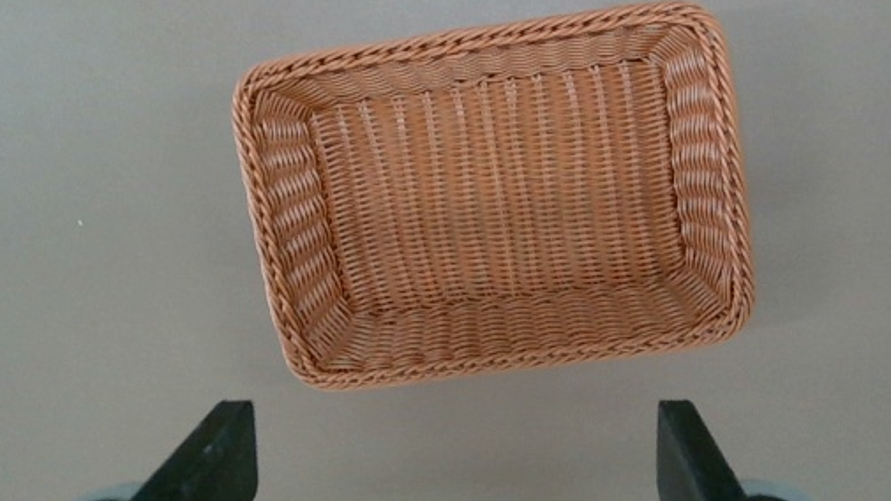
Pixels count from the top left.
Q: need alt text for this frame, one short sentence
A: An open woven basket on a plain grey surface, with dark gripper fingers at the bottom edge.
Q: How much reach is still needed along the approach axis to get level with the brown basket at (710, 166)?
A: 32.1 centimetres
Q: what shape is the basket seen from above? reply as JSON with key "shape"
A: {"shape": "rectangle with rounded corners"}
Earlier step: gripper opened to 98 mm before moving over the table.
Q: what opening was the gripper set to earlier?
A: 98 mm
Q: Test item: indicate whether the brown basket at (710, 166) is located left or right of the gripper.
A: right
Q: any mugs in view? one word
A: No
